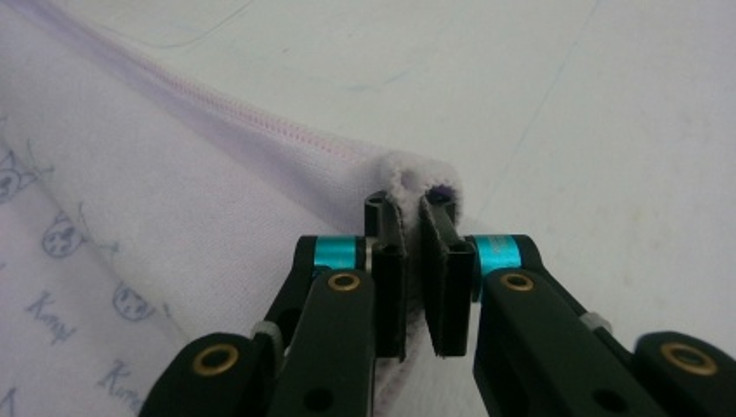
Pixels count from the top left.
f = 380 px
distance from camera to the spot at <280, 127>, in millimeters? 155 millimetres
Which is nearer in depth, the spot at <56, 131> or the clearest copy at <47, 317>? the clearest copy at <47, 317>
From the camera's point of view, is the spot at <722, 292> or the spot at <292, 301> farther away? the spot at <722, 292>
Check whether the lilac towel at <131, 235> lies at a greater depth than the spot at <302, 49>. no
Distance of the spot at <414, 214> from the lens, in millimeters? 100 millimetres
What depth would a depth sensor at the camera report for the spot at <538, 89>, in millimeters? 194 millimetres
